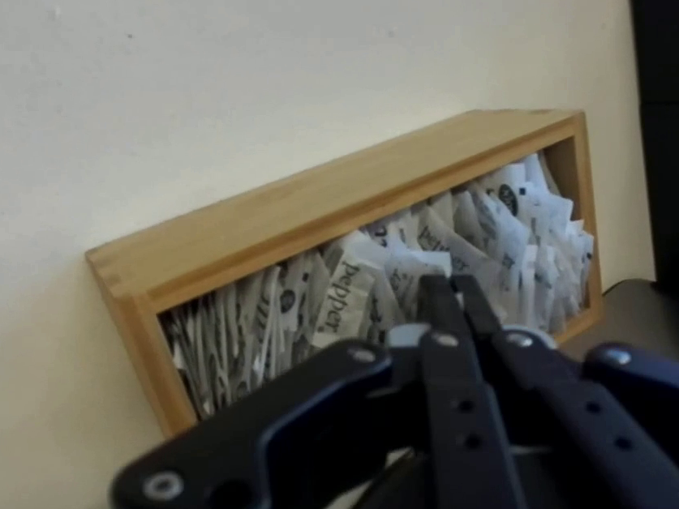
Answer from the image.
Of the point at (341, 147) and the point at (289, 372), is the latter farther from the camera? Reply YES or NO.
NO
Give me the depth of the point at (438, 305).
14.7 centimeters
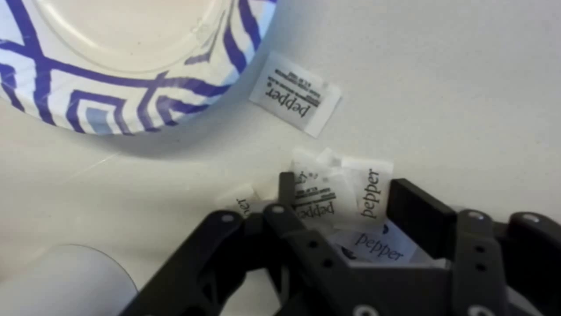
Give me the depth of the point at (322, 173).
16.0 centimeters
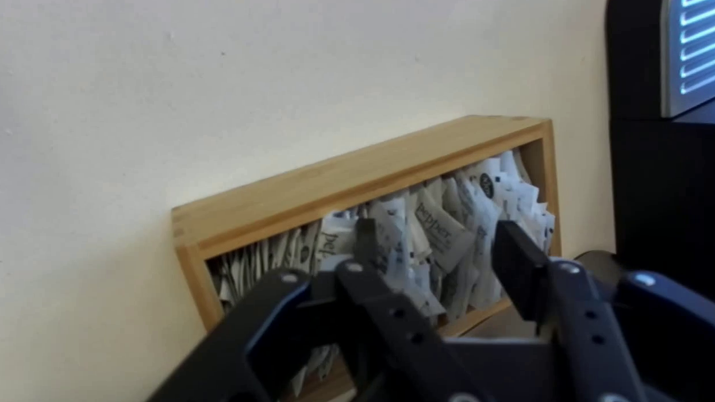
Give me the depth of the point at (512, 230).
15.4 centimeters
